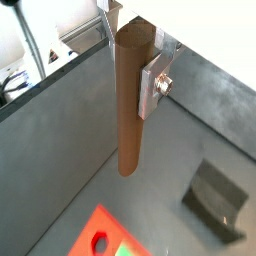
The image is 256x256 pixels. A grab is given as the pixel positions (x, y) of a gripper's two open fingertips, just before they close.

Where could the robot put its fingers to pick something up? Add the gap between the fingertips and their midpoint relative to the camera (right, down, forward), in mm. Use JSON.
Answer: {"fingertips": [[206, 232], [212, 208]], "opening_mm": 48, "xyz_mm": [196, 159, 360]}

